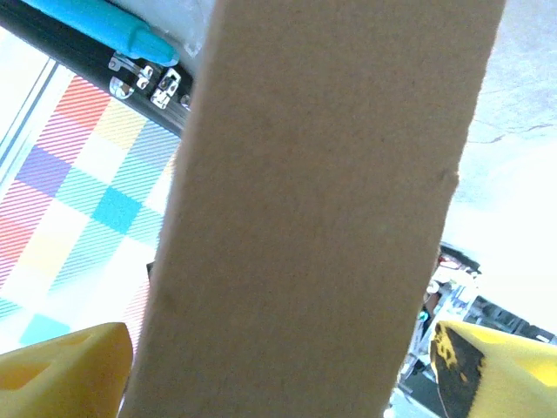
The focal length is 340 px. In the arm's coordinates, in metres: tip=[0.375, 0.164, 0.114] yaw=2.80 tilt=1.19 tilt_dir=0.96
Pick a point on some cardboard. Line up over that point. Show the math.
Cardboard: pixel (314, 186)
Going straight down, the gripper lands at: (486, 22)
Offset right in the picture: about -0.017 m
Offset up in the picture: about 0.032 m (as if seen from straight overhead; perspective puts the point's pixel below the landing spot)
Picture right, in the arm's axes = (cos(yaw), sin(yaw)) = (cos(2.80), sin(2.80)) = (-0.942, 0.335)
Picture up, in the arm's axes = (-sin(yaw), cos(yaw)) = (-0.335, -0.942)
Move = offset right * picture right + offset up * picture up = -0.017 * (-0.942, 0.335) + 0.032 * (-0.335, -0.942) = (0.005, -0.036) m
Target = tip + move = (0.375, 0.164) + (0.005, -0.036) = (0.380, 0.128) m
Length of the move = sqrt(0.005^2 + (-0.036)^2) = 0.036 m
Already lined up (within 0.02 m)? 0.036 >= 0.02, so no
